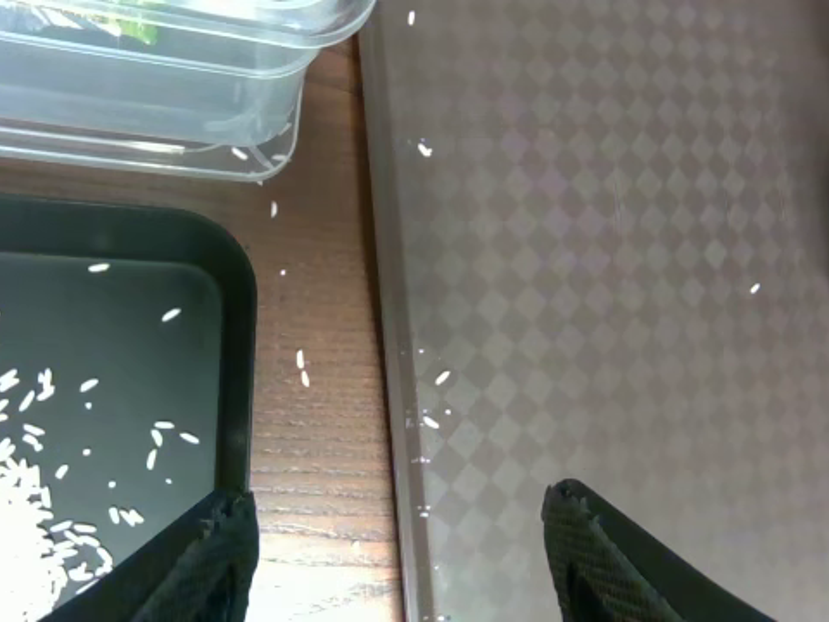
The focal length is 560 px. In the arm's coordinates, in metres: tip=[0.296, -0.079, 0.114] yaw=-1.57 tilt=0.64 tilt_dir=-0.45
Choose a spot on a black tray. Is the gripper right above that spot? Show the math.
Black tray: pixel (78, 327)
Going straight down, the gripper lands at: (291, 435)
Gap right in the picture: about -0.075 m
Gap up in the picture: about 0.038 m
Picture right, in the arm's axes = (cos(yaw), sin(yaw)) = (cos(-1.57), sin(-1.57)) = (0.001, -1.000)
Picture up, in the arm's axes = (-sin(yaw), cos(yaw)) = (1.000, 0.001)
Move = gap right * picture right + gap up * picture up = -0.075 * (0.001, -1.000) + 0.038 * (1.000, 0.001) = (0.038, 0.075) m
Goal = tip + move = (0.296, -0.079) + (0.038, 0.075) = (0.334, -0.004) m
Length of the move = sqrt(0.038^2 + 0.075^2) = 0.084 m
Lined up (within 0.02 m)? 0.084 >= 0.02, so no
